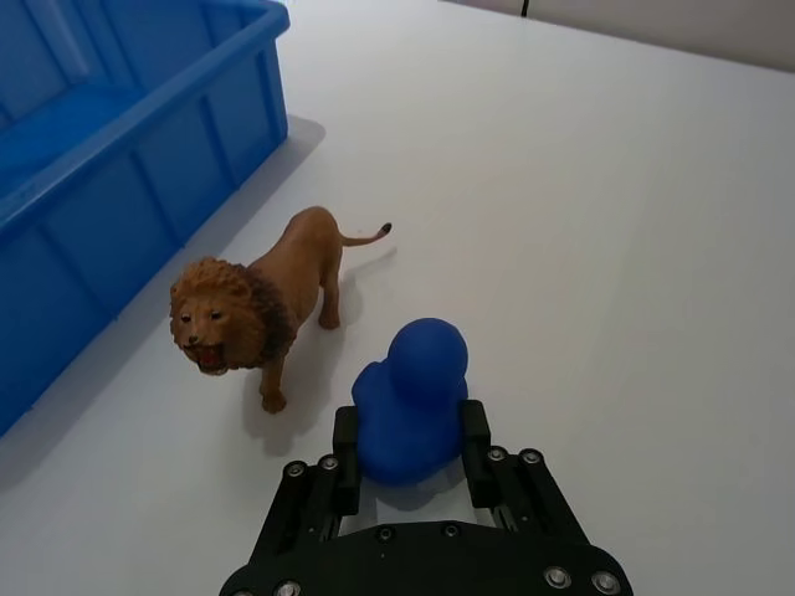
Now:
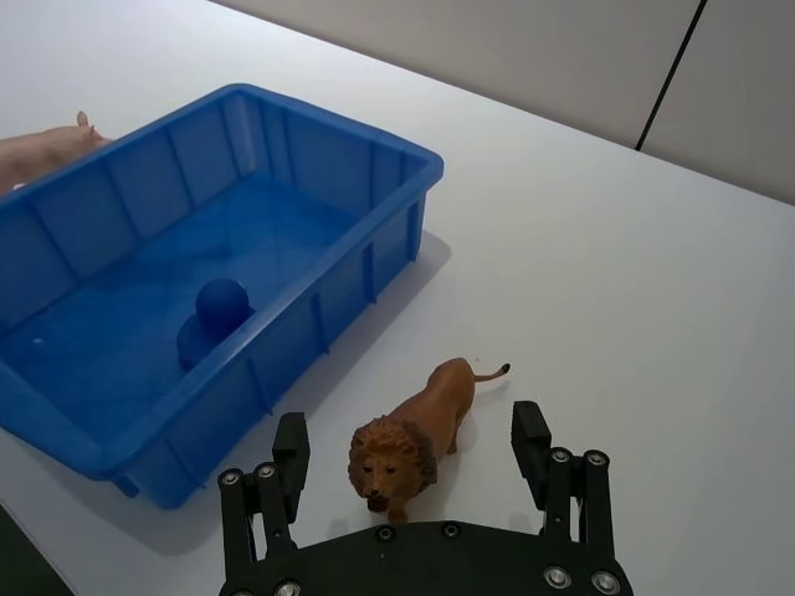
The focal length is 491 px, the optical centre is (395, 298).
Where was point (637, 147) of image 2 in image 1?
[523, 13]
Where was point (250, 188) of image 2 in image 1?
[84, 94]
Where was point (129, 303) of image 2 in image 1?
out of view
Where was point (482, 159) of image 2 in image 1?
[357, 41]
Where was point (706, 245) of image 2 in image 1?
[599, 95]
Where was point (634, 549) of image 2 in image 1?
[544, 389]
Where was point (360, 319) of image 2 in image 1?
[223, 210]
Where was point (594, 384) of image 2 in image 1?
[491, 237]
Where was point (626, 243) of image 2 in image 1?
[517, 103]
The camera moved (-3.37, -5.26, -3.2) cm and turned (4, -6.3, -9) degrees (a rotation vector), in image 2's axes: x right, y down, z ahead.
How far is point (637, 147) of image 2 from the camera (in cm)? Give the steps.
Same point in image 1: (523, 13)
Lens distortion: small
With the camera's turn undone = (523, 13) rotated by (-4, 6.3, 9) degrees = (618, 74)
Disparity in y = 74 − 147 = -73 px
Pixels from centre = 74 − 298 = -224 px
Depth = (focal length × move down − pixels from centre × move ahead) ÷ disparity = (491 × (-5.26) − (-224) × (-3.2)) ÷ (-73) = (-2582.66 − 716.8) ÷ (-73) = -3299.46 ÷ (-73) = 45.2 cm
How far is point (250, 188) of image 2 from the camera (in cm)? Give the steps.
Same point in image 1: (84, 94)
Lens distortion: small
With the camera's turn undone = (84, 94) rotated by (-4, 6.3, 9) degrees = (191, 105)
Disparity in y = 105 − 188 = -83 px
Pixels from centre = 105 − 298 = -193 px
Depth = (focal length × move down − pixels from centre × move ahead) ÷ disparity = (491 × (-5.26) − (-193) × (-3.2)) ÷ (-83) = (-2582.66 − 617.6) ÷ (-83) = -3200.26 ÷ (-83) = 38.6 cm
